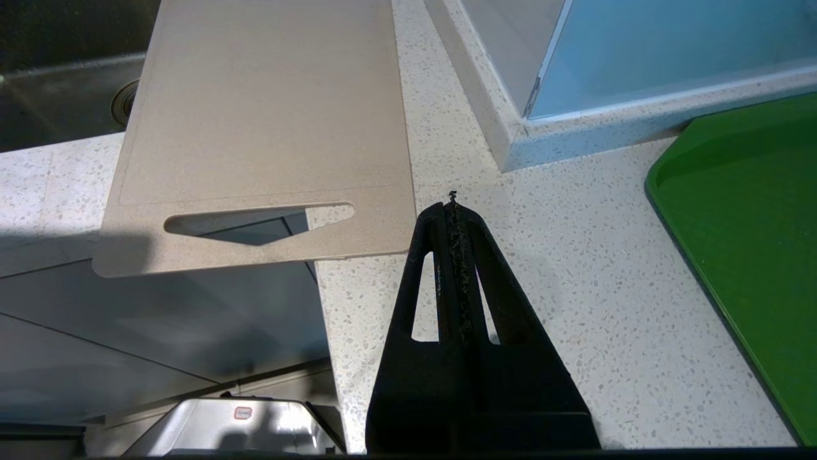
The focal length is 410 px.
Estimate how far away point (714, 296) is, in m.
0.314
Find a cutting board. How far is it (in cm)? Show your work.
Position in the image: (268, 128)
Edge pixels: (124, 140), (404, 117)
Apparent size = sqrt((404 - 124)**2 + (140 - 117)**2) = 281 px
Actual size ~ 25.1 cm
Distance from the camera = focal length * actual size / apparent size = 410 * 25.1 / 281 = 36.6 cm
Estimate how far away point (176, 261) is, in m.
0.308
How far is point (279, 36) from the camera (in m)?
0.439
